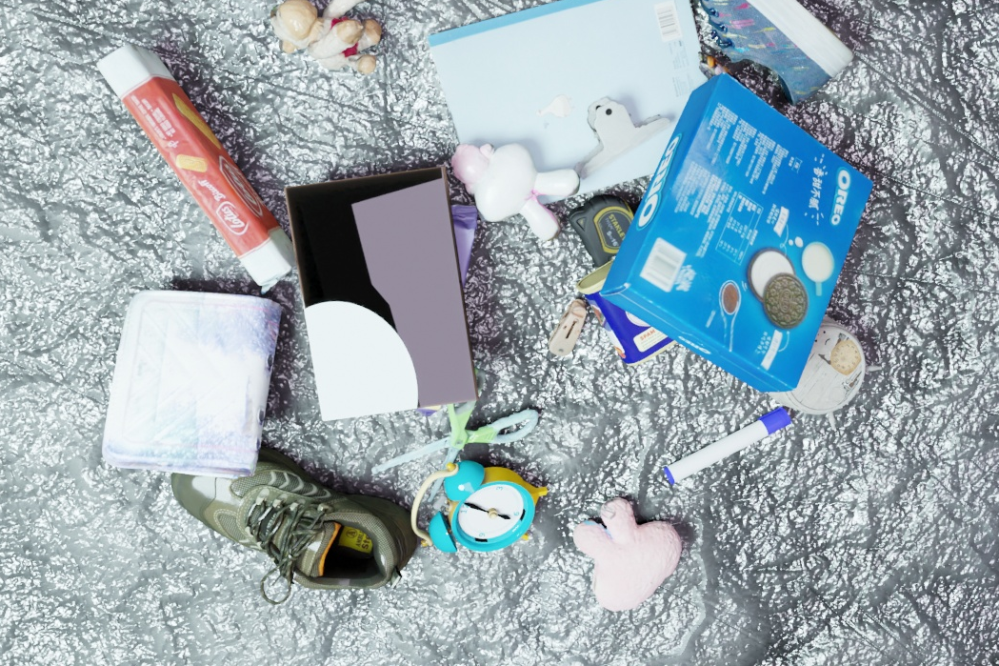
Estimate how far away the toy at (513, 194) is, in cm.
81.8
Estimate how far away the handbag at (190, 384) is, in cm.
77.0
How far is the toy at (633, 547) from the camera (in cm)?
90.2
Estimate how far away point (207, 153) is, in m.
0.740
